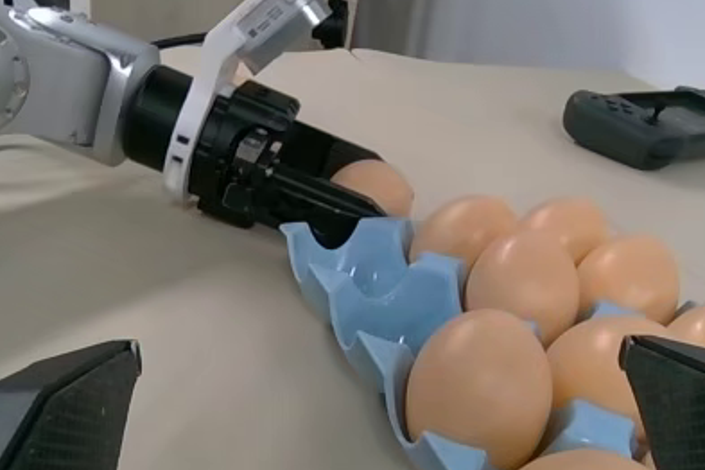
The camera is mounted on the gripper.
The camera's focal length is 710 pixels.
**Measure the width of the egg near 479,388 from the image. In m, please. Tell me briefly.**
Around 0.041 m, I'd say.

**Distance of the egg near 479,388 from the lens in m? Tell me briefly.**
I'd estimate 0.200 m.

